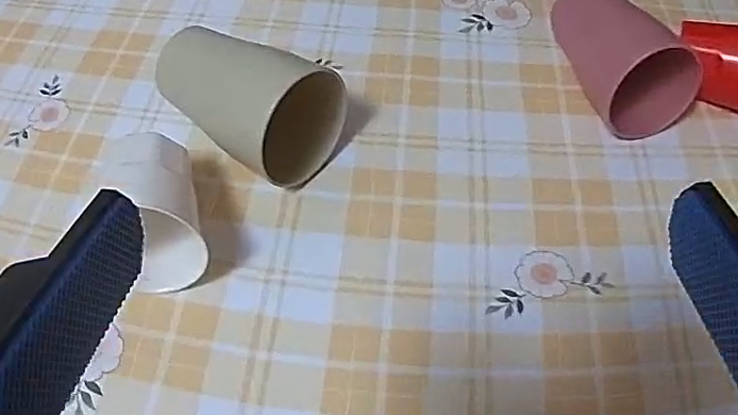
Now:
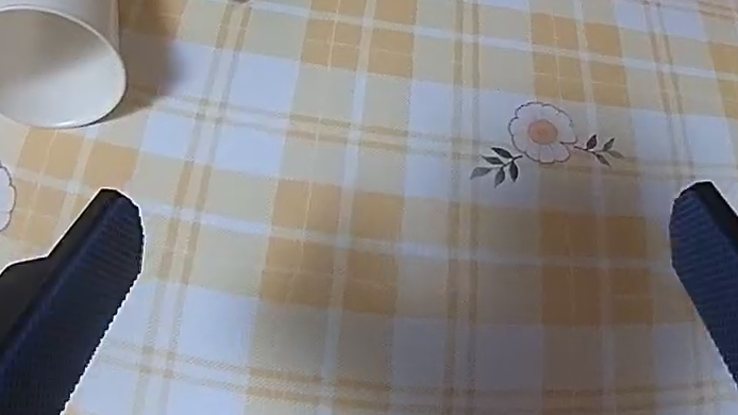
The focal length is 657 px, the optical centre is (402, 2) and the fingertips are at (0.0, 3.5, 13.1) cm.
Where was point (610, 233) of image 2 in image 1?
[604, 347]
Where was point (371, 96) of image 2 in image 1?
[402, 257]
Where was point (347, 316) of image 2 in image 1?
out of view
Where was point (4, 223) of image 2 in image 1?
[115, 365]
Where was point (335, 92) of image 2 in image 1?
[373, 256]
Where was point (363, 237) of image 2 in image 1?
[399, 364]
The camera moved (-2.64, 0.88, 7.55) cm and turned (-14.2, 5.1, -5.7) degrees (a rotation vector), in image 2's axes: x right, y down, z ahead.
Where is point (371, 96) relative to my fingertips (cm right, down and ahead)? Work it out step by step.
Match in image 1: (402, 257)
Lens distortion: small
Without the rotation = (402, 257) rotated by (14.2, -5.1, 5.7) degrees = (329, 80)
Shift in x = 329 - 371 = -42 px
Pixels from centre = 329 - 402 = -73 px
Depth = (focal length × move right - pixels from centre × move ahead) / shift = (657 × (-2.64) - (-73) × 7.55) / (-42) = (-1734.48 - (-551.15)) / (-42) = -1183.33 / (-42) = 28.2 cm
Right of the camera = (x - centre x) × depth / focal length = (371 - 402) × 28.2 / 657 = -1.3 cm
Down from the camera = (y - centre y) × depth / focal length = (96 - 2) × 28.2 / 657 = 4.0 cm
From the fingertips = (right, down, depth) - fingertips = (-1.3, 4.0, 28.2) - (0.0, 3.5, 13.1) = (-1.3, 0.5, 15.1) cm
Between the fingers? no
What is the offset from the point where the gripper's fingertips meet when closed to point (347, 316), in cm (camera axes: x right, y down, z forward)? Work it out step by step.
Match in image 1: out of view, so can't triangulate
Depth by eye ≈ 21.3 cm
Right of the camera ≈ -2.0 cm
Down from the camera ≈ 11.1 cm
From the fingertips = (right, down, depth) - fingertips = (-2.0, 11.1, 21.3) - (0.0, 3.5, 13.1) = (-2.0, 7.6, 8.2) cm
Between the fingers? no
